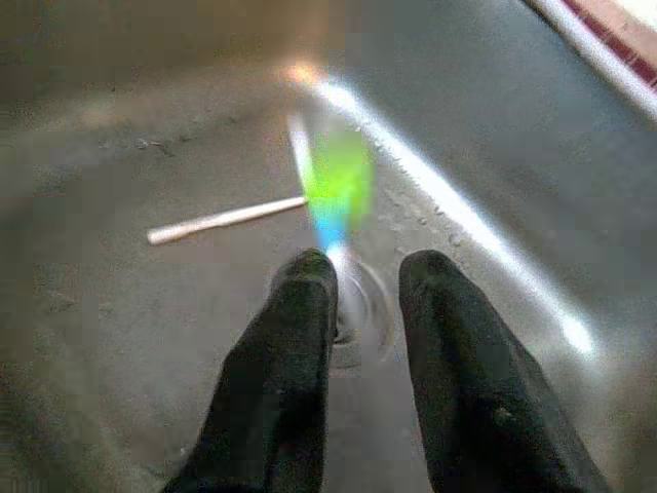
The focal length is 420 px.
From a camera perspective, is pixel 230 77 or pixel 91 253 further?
pixel 230 77

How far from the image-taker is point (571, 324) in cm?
30.4

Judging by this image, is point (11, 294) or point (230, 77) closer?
point (11, 294)

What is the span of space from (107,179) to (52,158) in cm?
3.1

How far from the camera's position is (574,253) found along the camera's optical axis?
11.44 inches

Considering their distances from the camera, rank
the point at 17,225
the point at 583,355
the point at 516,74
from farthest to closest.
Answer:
the point at 583,355
the point at 516,74
the point at 17,225

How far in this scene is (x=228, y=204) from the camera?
10.77 inches

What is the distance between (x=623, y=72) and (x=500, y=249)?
14.1 cm

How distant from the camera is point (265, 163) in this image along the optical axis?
0.303 metres

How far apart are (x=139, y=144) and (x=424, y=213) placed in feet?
0.704

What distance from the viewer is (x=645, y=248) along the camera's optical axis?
0.257m

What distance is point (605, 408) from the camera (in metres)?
0.271

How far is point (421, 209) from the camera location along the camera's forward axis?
1.093 feet

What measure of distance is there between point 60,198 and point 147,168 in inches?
2.05

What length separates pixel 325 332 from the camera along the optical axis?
0.227 ft

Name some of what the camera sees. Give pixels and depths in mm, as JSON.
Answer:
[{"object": "loose white stick", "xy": [225, 219], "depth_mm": 267}]

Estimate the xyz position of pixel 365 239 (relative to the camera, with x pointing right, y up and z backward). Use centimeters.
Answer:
(2.8, 0.0, -30.4)

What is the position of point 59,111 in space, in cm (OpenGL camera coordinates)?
(-15.4, 7.3, -23.5)
